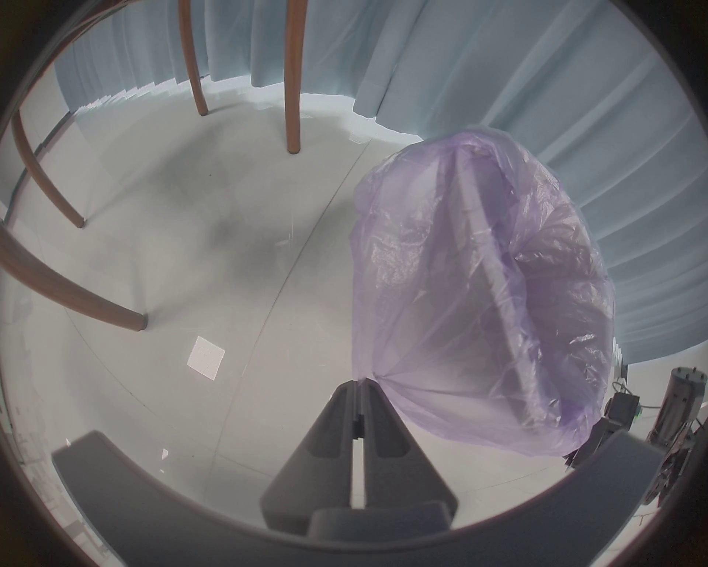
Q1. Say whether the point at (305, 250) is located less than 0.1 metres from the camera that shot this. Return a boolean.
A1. false

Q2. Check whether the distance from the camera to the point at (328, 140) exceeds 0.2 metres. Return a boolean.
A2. true

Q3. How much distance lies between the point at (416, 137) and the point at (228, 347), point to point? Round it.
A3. 0.65 metres

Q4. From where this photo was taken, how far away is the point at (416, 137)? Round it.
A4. 0.45 metres

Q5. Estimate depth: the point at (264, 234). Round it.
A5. 0.28 metres

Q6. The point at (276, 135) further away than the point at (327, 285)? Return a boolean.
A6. true

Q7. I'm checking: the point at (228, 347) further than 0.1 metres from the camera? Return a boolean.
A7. true

